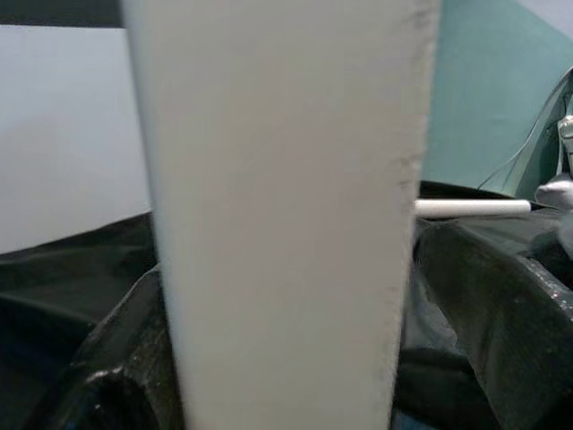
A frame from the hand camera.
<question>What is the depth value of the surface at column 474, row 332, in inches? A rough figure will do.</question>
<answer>Roughly 3 inches from the viewpoint.</answer>
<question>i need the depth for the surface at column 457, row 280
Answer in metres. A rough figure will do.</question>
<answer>Roughly 0.08 metres.</answer>
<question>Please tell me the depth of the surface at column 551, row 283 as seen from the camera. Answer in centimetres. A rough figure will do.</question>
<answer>It's 6 centimetres away.</answer>
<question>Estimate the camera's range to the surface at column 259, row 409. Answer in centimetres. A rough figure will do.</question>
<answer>Close to 7 centimetres.</answer>
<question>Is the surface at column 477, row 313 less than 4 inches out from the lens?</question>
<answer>Yes</answer>
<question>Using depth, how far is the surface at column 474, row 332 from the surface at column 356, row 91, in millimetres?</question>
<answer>Roughly 55 millimetres in a straight line.</answer>
